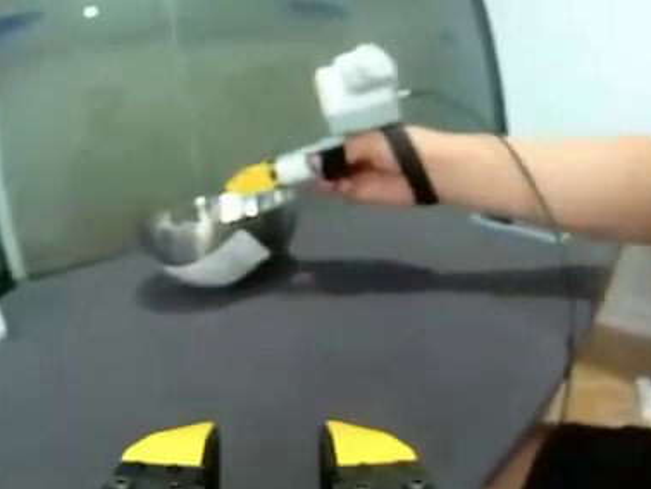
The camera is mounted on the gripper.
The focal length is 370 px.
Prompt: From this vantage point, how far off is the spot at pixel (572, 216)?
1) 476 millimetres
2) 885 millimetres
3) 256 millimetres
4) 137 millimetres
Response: 3

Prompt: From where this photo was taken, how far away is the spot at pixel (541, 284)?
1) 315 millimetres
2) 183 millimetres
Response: 1

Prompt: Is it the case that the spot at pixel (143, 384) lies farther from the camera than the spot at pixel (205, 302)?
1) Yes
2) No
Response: 2

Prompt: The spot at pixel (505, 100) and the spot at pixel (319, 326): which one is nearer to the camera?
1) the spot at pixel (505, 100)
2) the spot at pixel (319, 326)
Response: 2

